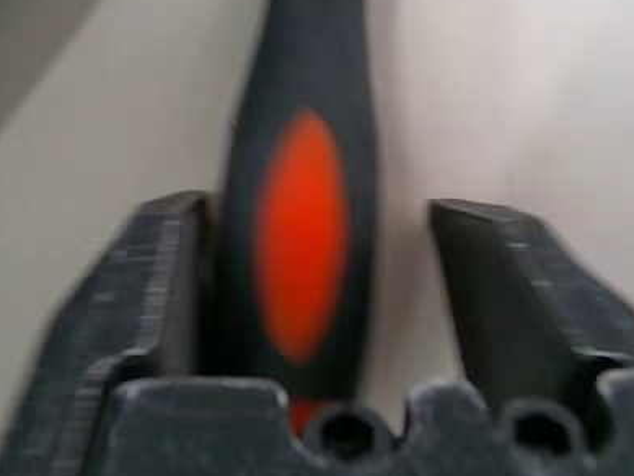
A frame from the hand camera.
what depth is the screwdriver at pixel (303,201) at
Along the camera's viewing axis, the screwdriver at pixel (303,201) is 0.091 metres out.
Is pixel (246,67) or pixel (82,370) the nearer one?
Weighing pixel (246,67) against pixel (82,370) for camera distance, the nearer is pixel (82,370).
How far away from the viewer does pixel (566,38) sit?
Pixel (566,38) lies at roughly 0.109 metres from the camera.
